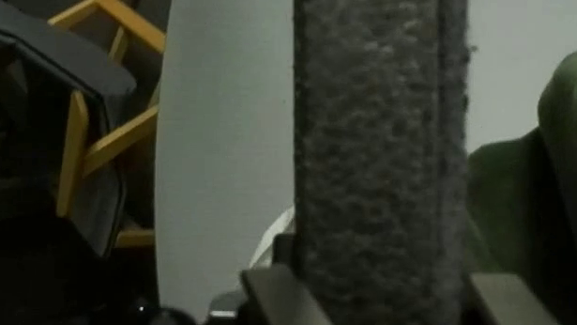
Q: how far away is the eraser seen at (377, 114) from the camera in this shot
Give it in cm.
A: 11.3 cm.
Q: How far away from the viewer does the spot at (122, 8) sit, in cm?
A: 211.8 cm.
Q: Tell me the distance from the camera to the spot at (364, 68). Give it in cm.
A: 11.4 cm.
